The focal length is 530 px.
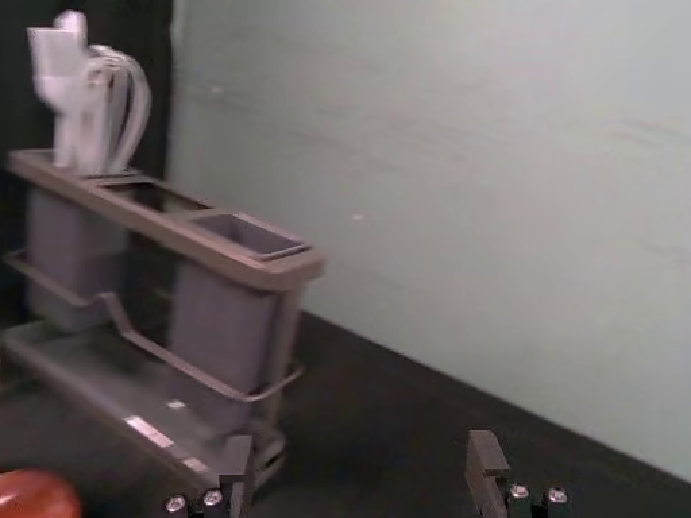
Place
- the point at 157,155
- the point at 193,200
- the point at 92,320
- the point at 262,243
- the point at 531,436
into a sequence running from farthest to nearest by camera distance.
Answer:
1. the point at 157,155
2. the point at 531,436
3. the point at 92,320
4. the point at 193,200
5. the point at 262,243

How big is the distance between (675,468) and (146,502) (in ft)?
2.445

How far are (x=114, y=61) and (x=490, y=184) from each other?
0.575 meters

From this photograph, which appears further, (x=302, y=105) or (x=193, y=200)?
(x=302, y=105)

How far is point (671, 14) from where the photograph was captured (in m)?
0.653

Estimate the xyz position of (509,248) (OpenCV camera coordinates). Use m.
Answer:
(0.241, -0.015, 0.792)

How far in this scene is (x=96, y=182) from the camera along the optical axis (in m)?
0.336

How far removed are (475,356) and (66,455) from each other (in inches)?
25.40

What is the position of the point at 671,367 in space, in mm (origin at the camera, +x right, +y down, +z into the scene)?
(441, 147, 734)

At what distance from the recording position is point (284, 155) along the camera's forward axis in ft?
3.010

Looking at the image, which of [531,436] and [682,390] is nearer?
[531,436]

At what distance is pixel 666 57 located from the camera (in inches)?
26.14

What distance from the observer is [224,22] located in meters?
0.912

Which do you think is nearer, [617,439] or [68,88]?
[68,88]

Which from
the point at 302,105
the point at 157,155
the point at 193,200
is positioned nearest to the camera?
the point at 193,200

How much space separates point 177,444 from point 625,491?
356 mm

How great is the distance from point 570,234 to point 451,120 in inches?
9.22

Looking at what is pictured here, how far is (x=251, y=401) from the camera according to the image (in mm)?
303

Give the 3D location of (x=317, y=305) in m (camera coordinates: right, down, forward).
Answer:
(-0.050, 0.083, 0.954)

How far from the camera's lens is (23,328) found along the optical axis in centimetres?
41.1

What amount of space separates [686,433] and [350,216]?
1.882 ft

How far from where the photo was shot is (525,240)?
30.73 inches

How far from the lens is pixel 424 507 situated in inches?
14.75
